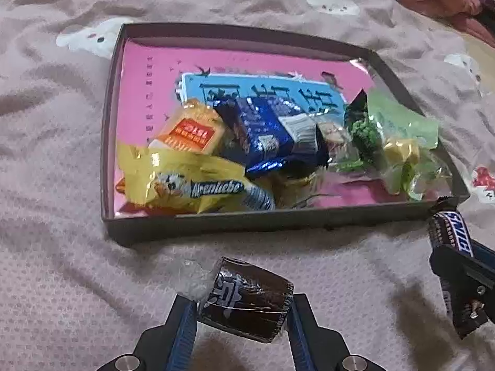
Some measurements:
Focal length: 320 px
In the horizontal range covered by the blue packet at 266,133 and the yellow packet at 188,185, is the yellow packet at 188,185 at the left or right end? left
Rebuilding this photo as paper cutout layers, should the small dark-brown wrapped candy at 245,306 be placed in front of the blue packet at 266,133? yes
